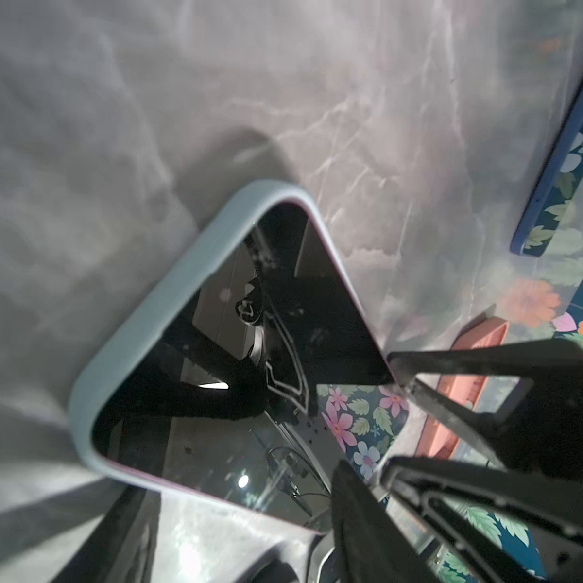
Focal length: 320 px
Q1. Along the viewing direction, how far away is the phone?
a. 19 centimeters
b. 9 centimeters
c. 4 centimeters
A1. b

Q2. hand lined up w/ the phone to within 0.9 centimeters?
a. No
b. Yes
A2. a

